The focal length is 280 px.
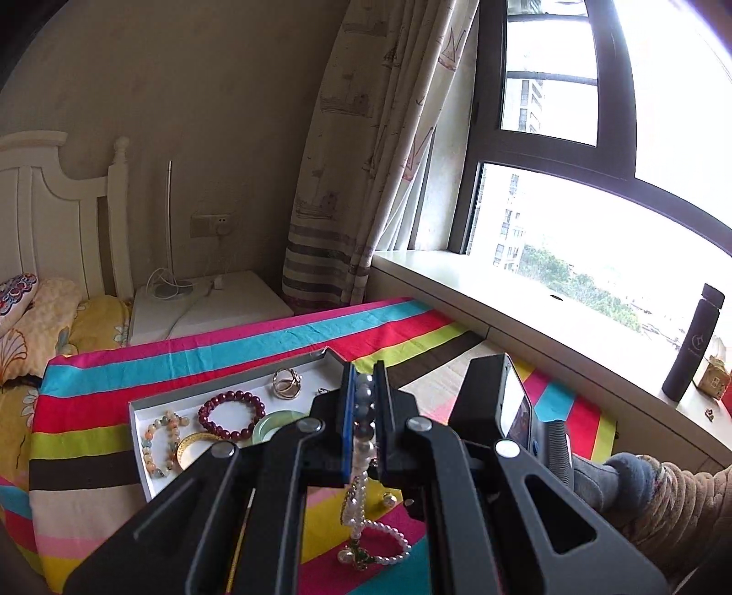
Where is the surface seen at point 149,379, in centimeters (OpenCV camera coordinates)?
(-30.4, 11.0, 30.1)

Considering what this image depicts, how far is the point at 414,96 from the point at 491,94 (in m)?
0.500

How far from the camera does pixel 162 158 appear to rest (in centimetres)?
71.9

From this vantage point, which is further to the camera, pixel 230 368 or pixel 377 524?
pixel 230 368

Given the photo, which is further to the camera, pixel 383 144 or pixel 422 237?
pixel 422 237

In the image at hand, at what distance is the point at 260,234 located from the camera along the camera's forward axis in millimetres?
1108

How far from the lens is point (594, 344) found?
45.7 cm

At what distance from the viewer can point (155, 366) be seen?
1.071 ft

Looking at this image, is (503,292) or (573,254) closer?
(503,292)

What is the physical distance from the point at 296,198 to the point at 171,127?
22.61 inches

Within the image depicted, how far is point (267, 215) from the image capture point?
43.07 inches

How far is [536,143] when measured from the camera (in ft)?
2.359

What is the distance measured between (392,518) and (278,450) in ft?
0.741

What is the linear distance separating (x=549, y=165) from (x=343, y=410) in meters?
1.003

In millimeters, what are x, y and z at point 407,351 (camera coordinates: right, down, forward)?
(76, 89, 491)

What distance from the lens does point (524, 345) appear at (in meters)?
0.506

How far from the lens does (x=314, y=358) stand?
0.396 m
